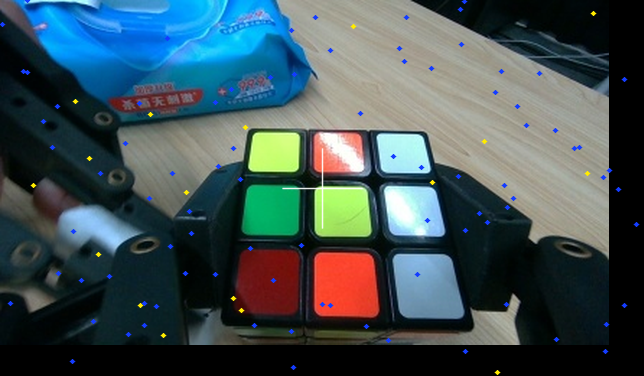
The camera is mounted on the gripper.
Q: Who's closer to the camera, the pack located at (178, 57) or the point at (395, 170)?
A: The point at (395, 170).
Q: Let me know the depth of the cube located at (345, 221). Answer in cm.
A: 7.2 centimetres.
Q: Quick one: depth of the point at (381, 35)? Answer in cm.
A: 35.4 centimetres.
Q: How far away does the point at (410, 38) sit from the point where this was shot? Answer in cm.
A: 35.4 centimetres.
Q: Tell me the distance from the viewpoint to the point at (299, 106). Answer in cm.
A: 26.3 centimetres.
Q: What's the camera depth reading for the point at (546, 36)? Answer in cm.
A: 172.9 centimetres.
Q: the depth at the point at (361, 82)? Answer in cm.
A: 29.1 centimetres.
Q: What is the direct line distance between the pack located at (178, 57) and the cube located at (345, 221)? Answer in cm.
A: 18.2 centimetres.
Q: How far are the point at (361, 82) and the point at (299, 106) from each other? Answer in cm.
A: 6.9 centimetres.
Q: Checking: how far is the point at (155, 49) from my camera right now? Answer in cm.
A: 20.2 centimetres.
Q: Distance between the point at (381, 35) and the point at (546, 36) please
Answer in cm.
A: 195.6 centimetres.
